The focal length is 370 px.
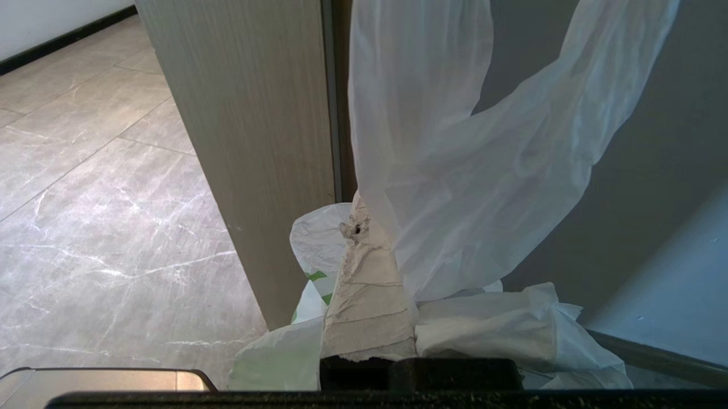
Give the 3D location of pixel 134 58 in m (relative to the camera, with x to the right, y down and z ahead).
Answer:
(-1.076, -0.690, 1.702)

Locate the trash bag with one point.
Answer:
(455, 170)

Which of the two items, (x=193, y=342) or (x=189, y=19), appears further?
(x=193, y=342)

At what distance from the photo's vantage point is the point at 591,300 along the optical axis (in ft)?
2.19

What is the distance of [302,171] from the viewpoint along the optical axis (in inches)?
16.51

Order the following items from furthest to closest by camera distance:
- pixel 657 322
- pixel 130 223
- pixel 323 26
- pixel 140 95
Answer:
pixel 140 95 > pixel 130 223 > pixel 657 322 > pixel 323 26

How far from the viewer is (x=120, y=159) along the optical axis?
1189mm

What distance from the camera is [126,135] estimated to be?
1279 mm

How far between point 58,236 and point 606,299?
4.237ft

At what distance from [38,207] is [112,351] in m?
0.58

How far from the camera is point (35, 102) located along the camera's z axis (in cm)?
141.9

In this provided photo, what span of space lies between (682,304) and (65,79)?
85.52 inches

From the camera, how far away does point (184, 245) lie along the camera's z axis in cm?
94.7

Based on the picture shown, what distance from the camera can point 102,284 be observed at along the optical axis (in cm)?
86.4

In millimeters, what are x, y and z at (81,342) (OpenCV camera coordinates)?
(-598, 289, 767)

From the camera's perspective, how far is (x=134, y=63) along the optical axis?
5.462ft

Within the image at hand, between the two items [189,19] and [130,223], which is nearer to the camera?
[189,19]

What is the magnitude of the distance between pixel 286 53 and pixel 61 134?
4.547 feet
